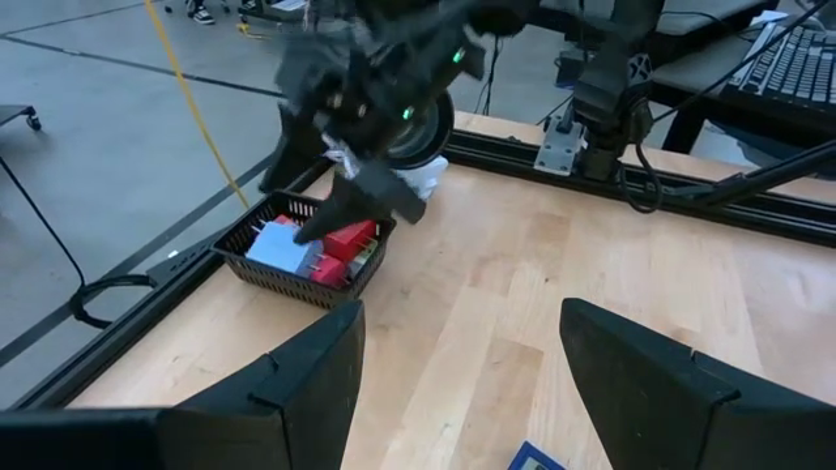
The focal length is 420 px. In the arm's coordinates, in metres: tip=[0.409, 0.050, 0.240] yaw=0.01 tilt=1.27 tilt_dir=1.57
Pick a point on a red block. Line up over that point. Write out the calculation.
Red block: at (344, 242)
Spot straight below the gripper: below the picture
Gap right in the picture ≈ -0.078 m
Gap up in the picture ≈ 0.249 m
Picture right, in the arm's axes = (cos(yaw), sin(yaw)) = (cos(0.01), sin(0.01)) = (1.000, 0.010)
Picture up, in the arm's axes = (-sin(yaw), cos(yaw)) = (-0.010, 1.000)
Move = gap right * picture right + gap up * picture up = -0.078 * (1.000, 0.010) + 0.249 * (-0.010, 1.000) = (-0.080, 0.248) m
New position = tip + move = (0.409, 0.050) + (-0.080, 0.248) = (0.329, 0.298) m
Distance to move = sqrt((-0.080)^2 + 0.248^2) = 0.261 m
Lined up to begin with (within 0.02 m)? 0.261 >= 0.02, so no
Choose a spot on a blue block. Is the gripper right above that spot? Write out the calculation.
Blue block: at (274, 250)
Spot straight below the gripper: below the picture
Gap right in the picture ≈ -0.142 m
Gap up in the picture ≈ 0.237 m
Picture right, in the arm's axes = (cos(yaw), sin(yaw)) = (cos(0.01), sin(0.01)) = (1.000, 0.010)
Picture up, in the arm's axes = (-sin(yaw), cos(yaw)) = (-0.010, 1.000)
Move = gap right * picture right + gap up * picture up = -0.142 * (1.000, 0.010) + 0.237 * (-0.010, 1.000) = (-0.144, 0.236) m
New position = tip + move = (0.409, 0.050) + (-0.144, 0.236) = (0.265, 0.286) m
Distance to move = sqrt((-0.144)^2 + 0.236^2) = 0.276 m
Lined up (within 0.02 m)? 0.276 >= 0.02, so no
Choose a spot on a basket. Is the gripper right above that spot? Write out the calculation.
Basket: at (289, 204)
Spot straight below the gripper: below the picture
Gap right in the picture ≈ -0.154 m
Gap up in the picture ≈ 0.333 m
Picture right, in the arm's axes = (cos(yaw), sin(yaw)) = (cos(0.01), sin(0.01)) = (1.000, 0.010)
Picture up, in the arm's axes = (-sin(yaw), cos(yaw)) = (-0.010, 1.000)
Move = gap right * picture right + gap up * picture up = -0.154 * (1.000, 0.010) + 0.333 * (-0.010, 1.000) = (-0.157, 0.331) m
New position = tip + move = (0.409, 0.050) + (-0.157, 0.331) = (0.252, 0.381) m
Distance to move = sqrt((-0.157)^2 + 0.331^2) = 0.366 m
Lined up (within 0.02 m)? 0.366 >= 0.02, so no
